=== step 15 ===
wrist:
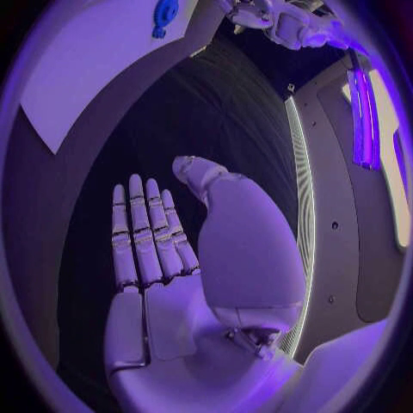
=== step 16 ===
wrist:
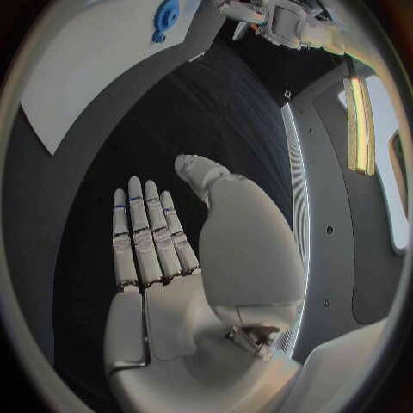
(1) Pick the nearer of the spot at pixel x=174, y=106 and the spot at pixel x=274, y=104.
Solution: The spot at pixel x=174, y=106.
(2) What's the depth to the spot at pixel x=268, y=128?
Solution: 132 cm.
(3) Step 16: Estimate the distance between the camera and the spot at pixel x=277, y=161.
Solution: 130 cm.
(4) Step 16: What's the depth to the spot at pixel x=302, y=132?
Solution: 147 cm.
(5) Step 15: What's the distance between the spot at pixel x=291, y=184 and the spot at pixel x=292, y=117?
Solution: 131 cm.
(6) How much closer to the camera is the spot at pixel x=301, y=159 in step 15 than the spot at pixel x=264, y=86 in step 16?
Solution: 23 cm.
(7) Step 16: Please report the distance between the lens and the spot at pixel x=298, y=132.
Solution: 153 cm.
